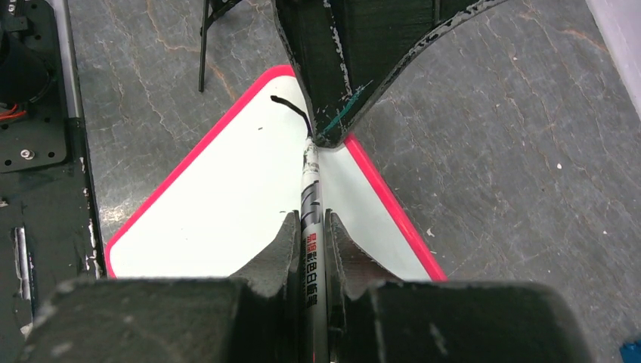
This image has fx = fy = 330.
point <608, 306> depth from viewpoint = 391 mm
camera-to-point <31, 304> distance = 316 mm
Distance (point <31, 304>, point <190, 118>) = 241 mm
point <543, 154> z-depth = 423 mm
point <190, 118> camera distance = 376 mm
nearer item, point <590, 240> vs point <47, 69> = point <47, 69>
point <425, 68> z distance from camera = 429 mm
